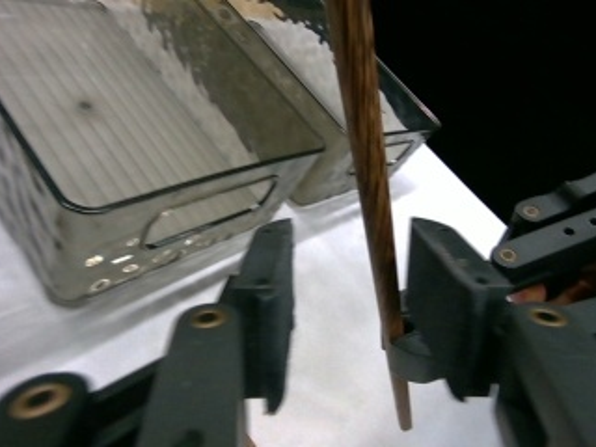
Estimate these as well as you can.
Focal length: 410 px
In this image, the depth of pixel (248, 205) is roughly 24.7cm.
Checking pixel (237, 233) against the chopstick at (369, 159), the one with less depth is the chopstick at (369, 159).
From the lens, pixel (490, 326) is about 7.3cm away.
The estimated distance from the chopstick at (369, 159) to pixel (257, 367) is 4.3cm.
A straight line from pixel (237, 233) to pixel (250, 170) would be 7.4cm long.
Measured point to point, pixel (203, 285) and pixel (347, 360) are 10.1cm apart.
As far as I can tell, pixel (257, 367) is 7.6cm from the camera.
The range from the camera to pixel (347, 360) is 25.4cm.
